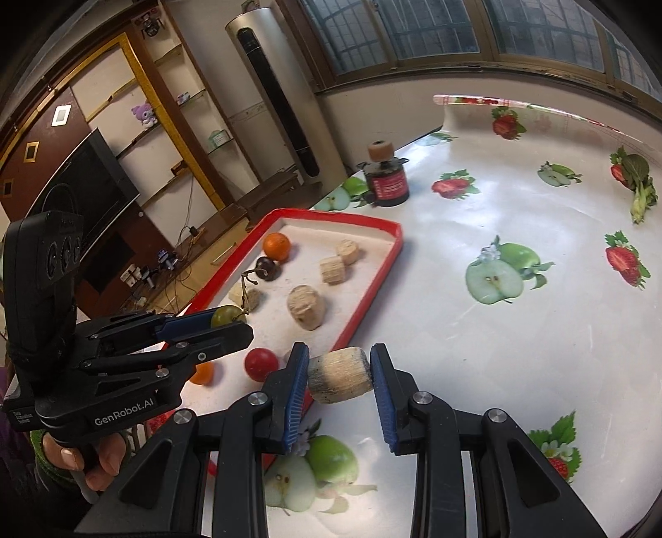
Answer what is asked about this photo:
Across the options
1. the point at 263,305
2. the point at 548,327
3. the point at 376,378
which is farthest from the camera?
the point at 263,305

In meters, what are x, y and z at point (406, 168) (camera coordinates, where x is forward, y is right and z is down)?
(0.402, 0.121, -0.203)

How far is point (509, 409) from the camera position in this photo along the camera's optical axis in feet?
0.45

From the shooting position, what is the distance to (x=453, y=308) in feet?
0.69

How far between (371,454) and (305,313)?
135 millimetres

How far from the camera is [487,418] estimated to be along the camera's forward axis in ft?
0.21

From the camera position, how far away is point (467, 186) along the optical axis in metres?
0.32

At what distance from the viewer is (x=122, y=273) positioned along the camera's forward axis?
154.5cm

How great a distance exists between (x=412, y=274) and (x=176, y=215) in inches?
81.92

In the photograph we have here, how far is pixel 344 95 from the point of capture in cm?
150.3

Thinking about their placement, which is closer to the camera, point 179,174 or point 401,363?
point 401,363

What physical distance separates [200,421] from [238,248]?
29.5 centimetres

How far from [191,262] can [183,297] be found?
26.4cm

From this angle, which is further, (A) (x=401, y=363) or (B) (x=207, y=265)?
(B) (x=207, y=265)

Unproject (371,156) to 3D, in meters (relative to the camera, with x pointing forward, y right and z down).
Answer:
(0.301, 0.044, -0.168)

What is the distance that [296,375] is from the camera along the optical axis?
97 millimetres

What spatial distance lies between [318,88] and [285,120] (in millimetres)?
445

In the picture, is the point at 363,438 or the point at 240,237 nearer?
the point at 363,438

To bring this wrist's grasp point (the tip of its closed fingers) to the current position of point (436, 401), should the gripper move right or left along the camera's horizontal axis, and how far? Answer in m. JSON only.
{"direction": "right", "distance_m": 0.033}

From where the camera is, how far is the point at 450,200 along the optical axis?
309mm

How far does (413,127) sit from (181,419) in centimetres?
172.8

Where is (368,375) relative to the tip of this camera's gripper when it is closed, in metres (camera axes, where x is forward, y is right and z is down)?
(-0.020, 0.013, 0.005)

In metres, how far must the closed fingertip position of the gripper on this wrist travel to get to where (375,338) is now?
0.10

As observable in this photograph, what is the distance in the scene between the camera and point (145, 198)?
1.48 metres

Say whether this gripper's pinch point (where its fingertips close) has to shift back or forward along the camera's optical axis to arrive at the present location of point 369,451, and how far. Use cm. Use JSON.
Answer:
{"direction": "forward", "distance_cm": 2.8}

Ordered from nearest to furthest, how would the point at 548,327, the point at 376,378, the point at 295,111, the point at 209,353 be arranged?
1. the point at 376,378
2. the point at 209,353
3. the point at 548,327
4. the point at 295,111

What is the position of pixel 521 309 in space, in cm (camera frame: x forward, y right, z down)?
(18.0, 16.1, 2.1)
